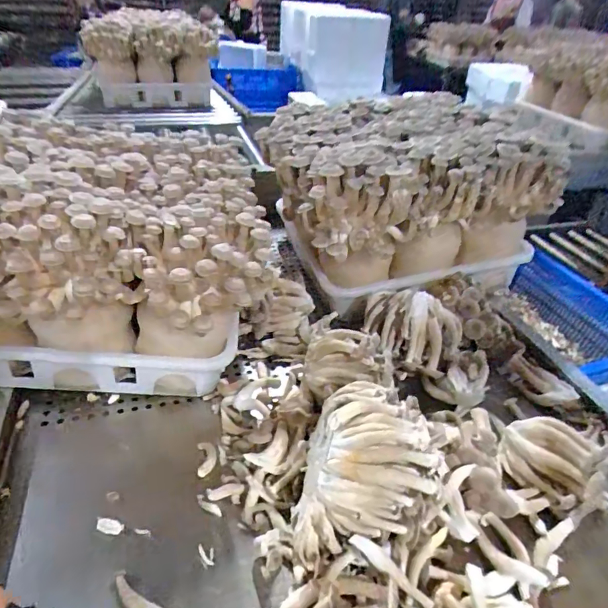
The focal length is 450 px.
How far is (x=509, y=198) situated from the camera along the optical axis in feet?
2.682

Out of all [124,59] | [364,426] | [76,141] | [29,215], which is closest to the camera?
[364,426]

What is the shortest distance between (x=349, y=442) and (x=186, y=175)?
1.580 ft

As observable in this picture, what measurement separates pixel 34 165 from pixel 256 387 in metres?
0.451

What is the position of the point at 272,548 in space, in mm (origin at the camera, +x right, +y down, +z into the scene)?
(-35, 272, 499)

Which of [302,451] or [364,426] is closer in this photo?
[364,426]

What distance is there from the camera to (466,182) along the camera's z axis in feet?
2.378

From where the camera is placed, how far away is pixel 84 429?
2.149 ft

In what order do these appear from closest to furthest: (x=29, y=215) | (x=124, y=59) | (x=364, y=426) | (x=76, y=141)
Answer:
(x=364, y=426)
(x=29, y=215)
(x=76, y=141)
(x=124, y=59)

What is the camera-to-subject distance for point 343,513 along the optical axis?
44.9cm

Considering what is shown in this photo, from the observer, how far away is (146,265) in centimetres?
53.6

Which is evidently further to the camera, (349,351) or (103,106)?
(103,106)

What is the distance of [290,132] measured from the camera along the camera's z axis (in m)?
0.870

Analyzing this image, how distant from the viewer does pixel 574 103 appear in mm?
1683

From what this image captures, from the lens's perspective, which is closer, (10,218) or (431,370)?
(10,218)

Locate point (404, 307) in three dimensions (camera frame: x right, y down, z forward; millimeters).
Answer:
(163, 5, 726)

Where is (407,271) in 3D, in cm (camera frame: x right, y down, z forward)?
(19.6, -6.2, 85.3)

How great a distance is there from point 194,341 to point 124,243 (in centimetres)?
17.1

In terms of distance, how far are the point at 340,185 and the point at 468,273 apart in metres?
0.358

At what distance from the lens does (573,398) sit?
689 mm

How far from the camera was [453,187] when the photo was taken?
75.0cm

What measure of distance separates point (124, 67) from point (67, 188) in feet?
4.824

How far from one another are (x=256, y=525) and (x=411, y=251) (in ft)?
1.726
